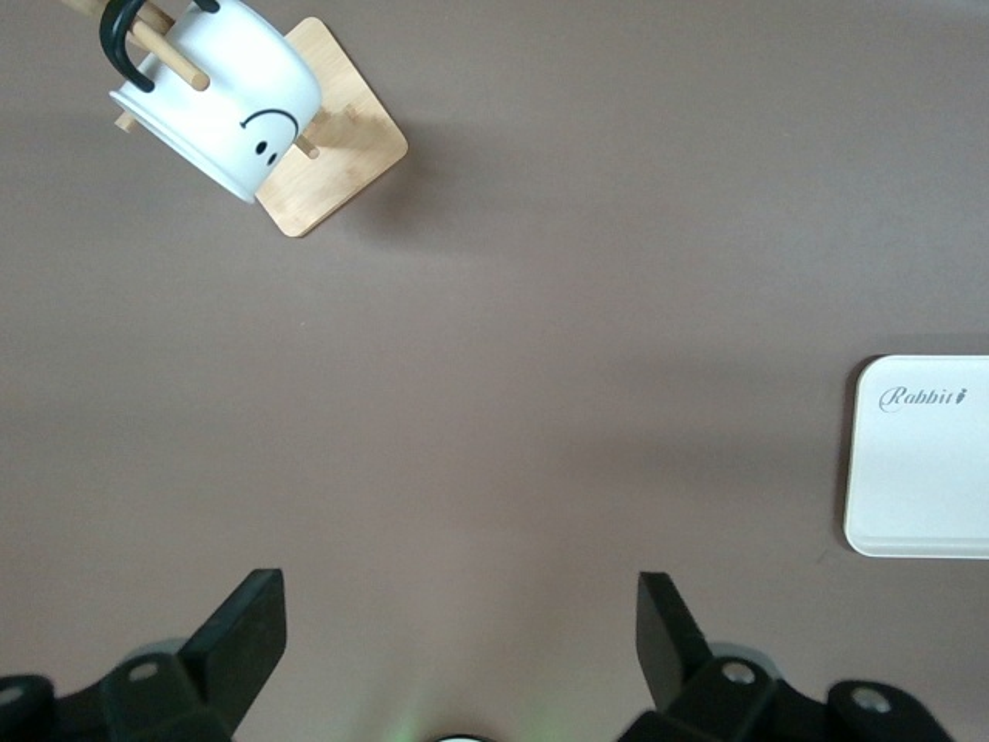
distance from fingertips to the black handle? Tell me briefly. The gap is 33.9 centimetres.
What is the vertical displacement of the cup from the gripper axis in the gripper frame? Tell me briefly. It's 19.2 centimetres up.
My fingers vs the cup: how far apart, left to right? Tell me briefly. About 14.6 centimetres left, I think.
How far must you still advance to be level with the cup? Tell me briefly. The cup: 20.3 centimetres.
